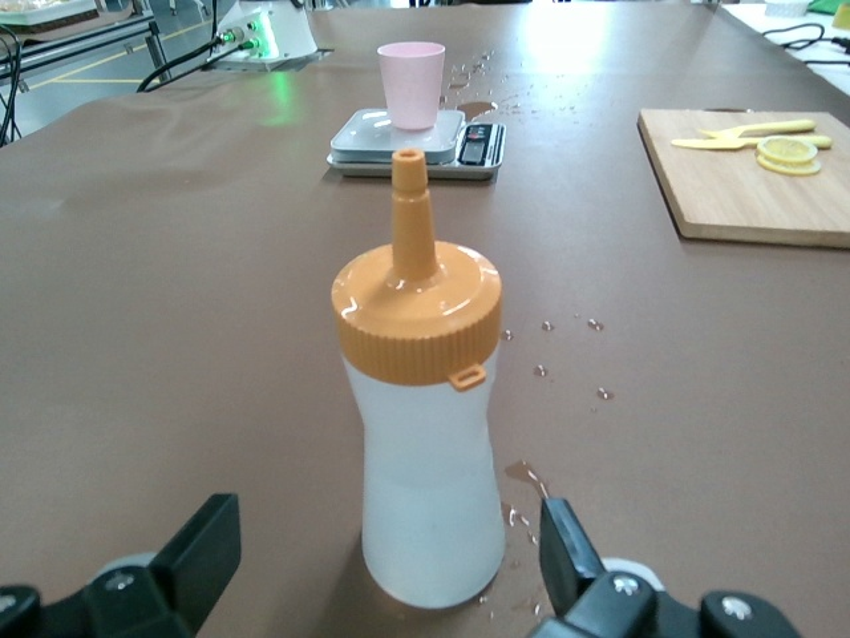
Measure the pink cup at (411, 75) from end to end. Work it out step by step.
Real size: about 10.2 cm
Edge pixels: (411, 41), (411, 129)
Size in pixels = 129 - 41 = 88 px
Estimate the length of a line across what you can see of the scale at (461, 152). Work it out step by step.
Real size: about 20.4 cm
Edge pixels: (331, 141), (503, 146)
Size in pixels = sqrt((503 - 331)^2 + (146 - 141)^2) = 172 px
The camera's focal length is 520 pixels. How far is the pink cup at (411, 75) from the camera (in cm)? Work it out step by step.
Distance from the camera = focal length * real size / size in pixels = 520 * 10.2 / 88 = 60.3 cm
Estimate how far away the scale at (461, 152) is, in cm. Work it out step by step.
Distance from the camera = focal length * real size / size in pixels = 520 * 20.4 / 172 = 61.7 cm
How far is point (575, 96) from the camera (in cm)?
82.1
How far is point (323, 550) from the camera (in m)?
0.258
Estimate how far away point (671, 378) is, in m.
0.339
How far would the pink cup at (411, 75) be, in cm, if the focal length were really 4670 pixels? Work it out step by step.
Distance from the camera = focal length * real size / size in pixels = 4670 * 10.2 / 88 = 541.3 cm
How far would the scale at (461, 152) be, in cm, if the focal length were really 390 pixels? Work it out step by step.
Distance from the camera = focal length * real size / size in pixels = 390 * 20.4 / 172 = 46.3 cm
